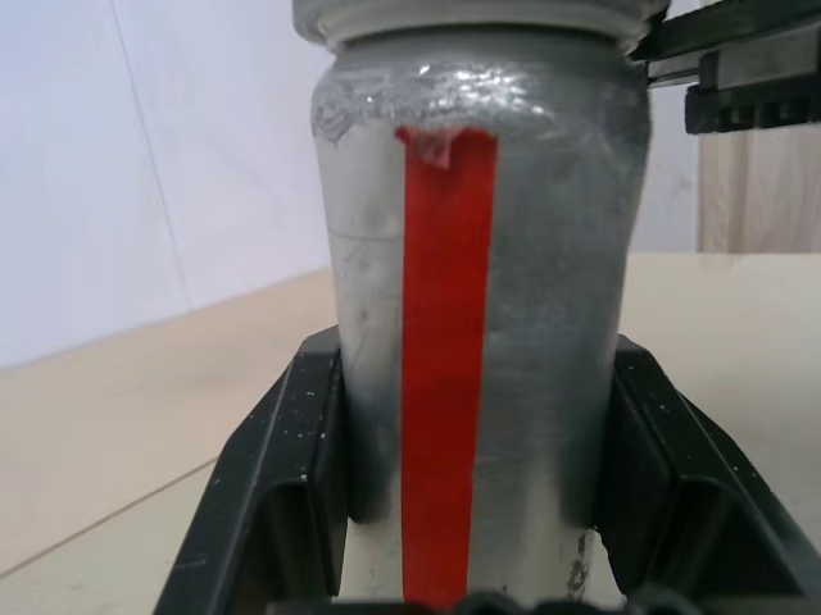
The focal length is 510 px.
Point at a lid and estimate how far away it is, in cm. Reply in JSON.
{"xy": [331, 22], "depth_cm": 6.1}
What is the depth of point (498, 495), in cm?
6.7
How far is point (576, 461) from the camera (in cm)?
6.9
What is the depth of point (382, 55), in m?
0.059
